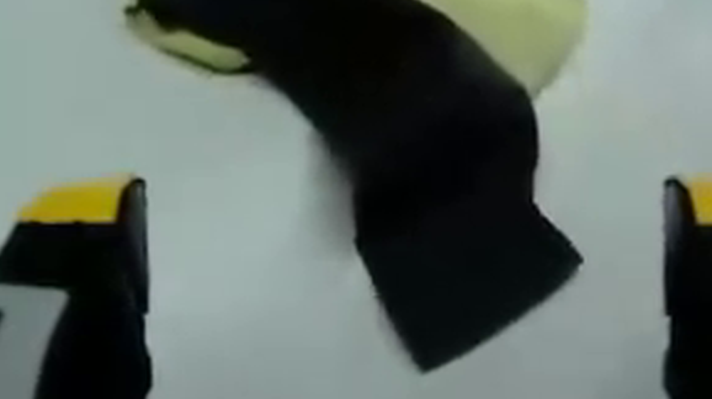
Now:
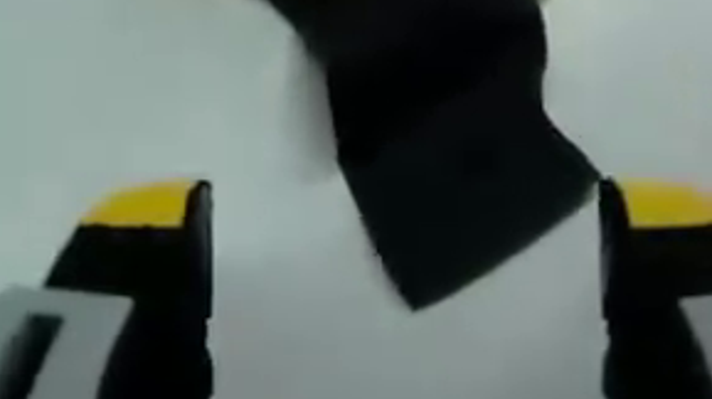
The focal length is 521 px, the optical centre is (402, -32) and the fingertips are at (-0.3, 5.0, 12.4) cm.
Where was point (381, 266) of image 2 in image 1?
[394, 333]
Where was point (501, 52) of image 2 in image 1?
[496, 153]
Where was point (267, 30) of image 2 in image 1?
[287, 127]
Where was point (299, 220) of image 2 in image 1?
[317, 292]
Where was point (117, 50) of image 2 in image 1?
[146, 137]
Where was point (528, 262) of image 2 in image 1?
[524, 331]
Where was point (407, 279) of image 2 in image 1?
[418, 343]
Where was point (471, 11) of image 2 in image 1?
[475, 120]
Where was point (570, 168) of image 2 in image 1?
[555, 253]
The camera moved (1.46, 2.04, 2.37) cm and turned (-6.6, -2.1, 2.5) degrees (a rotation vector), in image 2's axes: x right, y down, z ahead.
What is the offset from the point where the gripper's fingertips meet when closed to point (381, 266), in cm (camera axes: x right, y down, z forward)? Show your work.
Same point in image 1: (394, 333)
Lens distortion: large, but it mostly cancels out here
Corrected for the turn = (394, 333) rotated by (6.6, 2.1, -2.5) degrees = (427, 250)
Shift in x = 427 - 381 = 46 px
Pixels from centre = 427 - 402 = 25 px
Depth = (focal length * move right - pixels from centre * move ahead) / shift = (521 * 1.46 - 25 * 2.37) / 46 = (760.66 - 59.25) / 46 = 701.41 / 46 = 15.2 cm
Right of the camera ~ -0.7 cm
Down from the camera ~ 9.8 cm
From the fingertips = (right, down, depth) - fingertips = (-0.7, 9.8, 15.2) - (-0.3, 5.0, 12.4) = (-0.4, 4.8, 2.8) cm
Would the fingertips close on that exact spot? no
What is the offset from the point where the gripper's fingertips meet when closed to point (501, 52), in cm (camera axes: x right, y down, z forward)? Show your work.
Same point in image 1: (496, 153)
Lens distortion: too large to triangulate
Depth by eye ~ 19.4 cm
Right of the camera = (x - centre x) * depth / focal length = (501 - 402) * 19.4 / 521 = 3.7 cm
Down from the camera = (y - centre y) * depth / focal length = (52 - (-32)) * 19.4 / 521 = 3.1 cm
From the fingertips = (right, down, depth) - fingertips = (3.7, 3.1, 19.4) - (-0.3, 5.0, 12.4) = (4.0, -1.9, 7.0) cm
Would the fingertips close on that exact spot? no
